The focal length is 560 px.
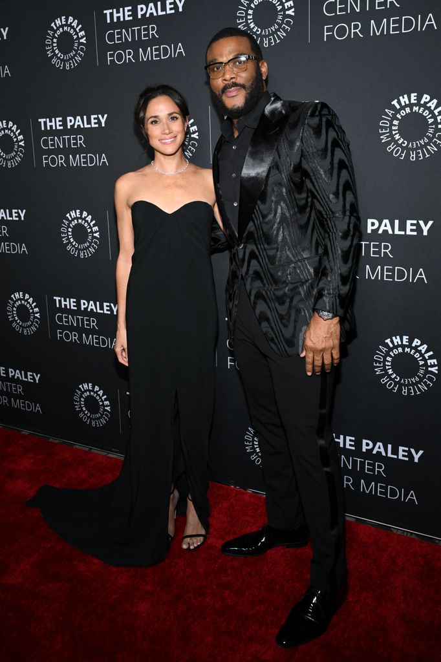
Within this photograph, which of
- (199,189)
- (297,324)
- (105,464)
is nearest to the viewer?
(297,324)

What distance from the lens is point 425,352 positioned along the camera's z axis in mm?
2295

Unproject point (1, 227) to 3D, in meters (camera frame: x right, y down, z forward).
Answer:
(-1.29, -0.61, 3.30)

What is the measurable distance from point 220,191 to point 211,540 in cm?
149

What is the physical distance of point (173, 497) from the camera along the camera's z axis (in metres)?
2.58

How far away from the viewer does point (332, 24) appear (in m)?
2.16

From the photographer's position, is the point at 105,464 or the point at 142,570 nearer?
the point at 142,570

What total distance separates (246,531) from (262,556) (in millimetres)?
187

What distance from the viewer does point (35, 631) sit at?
1956mm

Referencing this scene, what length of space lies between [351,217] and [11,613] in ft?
6.01

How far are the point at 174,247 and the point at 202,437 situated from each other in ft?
2.69

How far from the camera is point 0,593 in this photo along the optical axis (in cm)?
213

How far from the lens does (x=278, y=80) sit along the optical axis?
230 cm

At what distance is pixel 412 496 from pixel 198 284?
1324mm

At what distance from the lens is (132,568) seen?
2.29m

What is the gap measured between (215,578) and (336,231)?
142 cm

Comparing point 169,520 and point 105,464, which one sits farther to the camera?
point 105,464

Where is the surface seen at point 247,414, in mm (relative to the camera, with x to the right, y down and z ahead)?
(133, 415, 2775)

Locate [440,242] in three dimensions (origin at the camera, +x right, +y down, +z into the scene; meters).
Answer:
(0.84, -0.34, 2.15)

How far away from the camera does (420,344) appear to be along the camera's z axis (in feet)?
7.53

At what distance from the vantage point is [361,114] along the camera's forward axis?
2.18 metres

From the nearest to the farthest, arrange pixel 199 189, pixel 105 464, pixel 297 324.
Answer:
pixel 297 324
pixel 199 189
pixel 105 464
